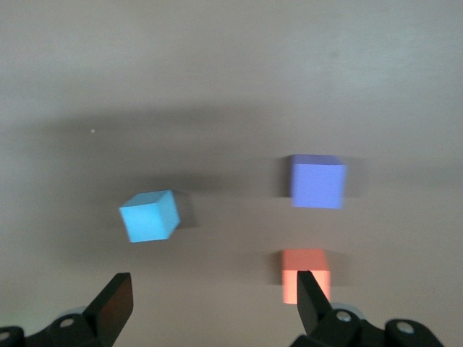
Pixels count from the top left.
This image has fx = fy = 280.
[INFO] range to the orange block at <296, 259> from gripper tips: 0.301 meters
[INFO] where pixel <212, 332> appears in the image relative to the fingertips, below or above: below
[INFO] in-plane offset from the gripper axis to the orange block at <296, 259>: 0.112 meters right, then 0.104 meters down
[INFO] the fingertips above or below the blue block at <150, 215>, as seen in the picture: below
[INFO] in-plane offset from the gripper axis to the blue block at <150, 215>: 0.107 meters left, then 0.026 meters down
